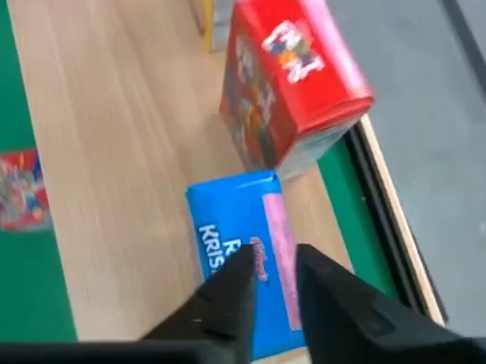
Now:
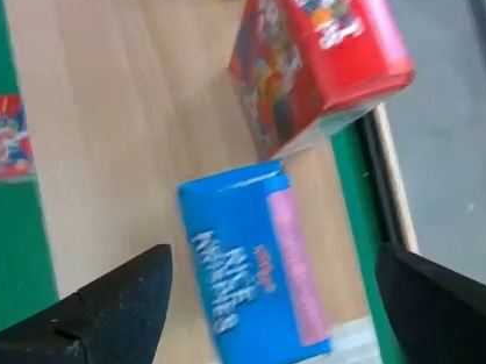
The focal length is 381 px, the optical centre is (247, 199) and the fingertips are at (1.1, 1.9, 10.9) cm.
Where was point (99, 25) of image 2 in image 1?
[103, 81]
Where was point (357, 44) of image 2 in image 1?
[320, 77]
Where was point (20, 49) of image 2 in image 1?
[34, 106]
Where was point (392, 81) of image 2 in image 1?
[355, 105]
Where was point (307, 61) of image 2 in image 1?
[279, 94]
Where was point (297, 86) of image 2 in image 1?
[274, 117]
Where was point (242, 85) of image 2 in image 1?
[232, 123]
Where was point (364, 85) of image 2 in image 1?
[331, 110]
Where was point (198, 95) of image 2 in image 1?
[195, 137]
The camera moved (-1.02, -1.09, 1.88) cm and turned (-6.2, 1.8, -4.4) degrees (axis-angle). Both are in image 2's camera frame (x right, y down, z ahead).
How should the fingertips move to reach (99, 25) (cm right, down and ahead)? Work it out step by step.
In image 1: (103, 81)
Lens distortion: small
Without the rotation = (103, 81) rotated by (6.2, -1.8, 4.4) degrees = (94, 20)
Parallax in x = 94 - 99 = -5 px, too small to triangulate
Depth ≈ 25.1 cm
Right of the camera = (x - centre x) · depth / focal length = (99 - 247) · 25.1 / 381 = -9.8 cm
Down from the camera = (y - centre y) · depth / focal length = (25 - 199) · 25.1 / 381 = -11.5 cm
Offset = (right, down, depth) - fingertips = (-9.8, -11.5, 25.1) - (1.1, 1.9, 10.9) = (-10.9, -13.4, 14.2) cm
Is that point where the fingertips would close? no
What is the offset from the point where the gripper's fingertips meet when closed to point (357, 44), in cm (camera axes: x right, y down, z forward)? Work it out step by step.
In image 1: (320, 77)
Lens distortion: small
Without the rotation = (320, 77) rotated by (6.2, -1.8, 4.4) degrees = (321, 37)
Parallax in x = 321 - 357 = -36 px
Pixels from centre = 321 - 247 = 74 px
Depth = (focal length · move right - pixels from centre · move ahead) / parallax = (381 · (-1.02) - 74 · 1.88) / (-36) = (-388.62 - 139.12) / (-36) = -527.74 / (-36) = 14.7 cm
Right of the camera = (x - centre x) · depth / focal length = (357 - 247) · 14.7 / 381 = 4.2 cm
Down from the camera = (y - centre y) · depth / focal length = (44 - 199) · 14.7 / 381 = -6.0 cm
Offset = (right, down, depth) - fingertips = (4.2, -6.0, 14.7) - (1.1, 1.9, 10.9) = (3.1, -7.9, 3.8) cm
Is that point where the fingertips would close? no
